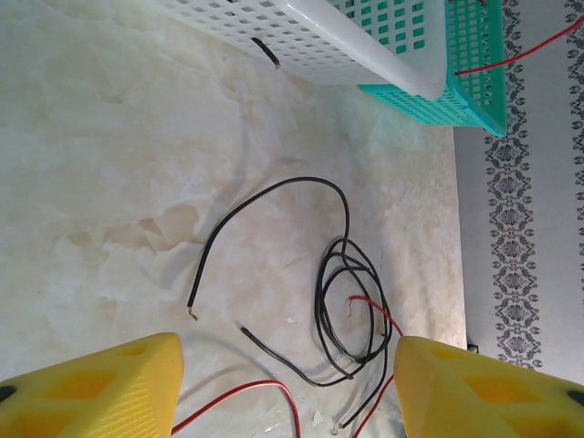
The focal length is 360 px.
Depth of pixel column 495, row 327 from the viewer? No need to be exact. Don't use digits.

Six hundred ninety millimetres.

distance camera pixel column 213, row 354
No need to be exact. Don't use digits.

Two hundred thirty-two millimetres.

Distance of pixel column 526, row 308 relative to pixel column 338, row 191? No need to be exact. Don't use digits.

Five hundred thirty-two millimetres.

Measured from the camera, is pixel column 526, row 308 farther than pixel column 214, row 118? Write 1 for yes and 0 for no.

1

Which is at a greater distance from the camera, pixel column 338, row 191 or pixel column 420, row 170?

Pixel column 420, row 170.

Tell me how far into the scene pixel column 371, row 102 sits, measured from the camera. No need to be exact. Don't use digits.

Four hundred seventeen millimetres.

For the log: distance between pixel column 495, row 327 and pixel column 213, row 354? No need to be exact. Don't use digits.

Six hundred fifty-four millimetres.

